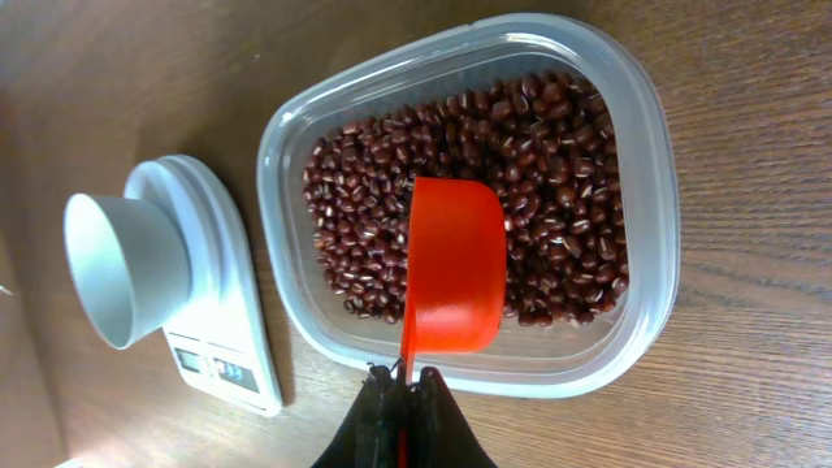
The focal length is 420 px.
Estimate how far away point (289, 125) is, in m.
0.176
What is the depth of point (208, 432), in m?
0.462
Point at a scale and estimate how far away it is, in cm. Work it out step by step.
Pixel: (215, 333)
Edges: (168, 156), (240, 406)
Size in pixels = √((240 − 168)² + (406 − 156)²) = 260 px
Physical size ≈ 22.2 cm
Distance from the camera = focal length × physical size / size in pixels = 420 × 22.2 / 260 = 35.9 cm
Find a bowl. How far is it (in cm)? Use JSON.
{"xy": [512, 37], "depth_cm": 11.4}
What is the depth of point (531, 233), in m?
0.152
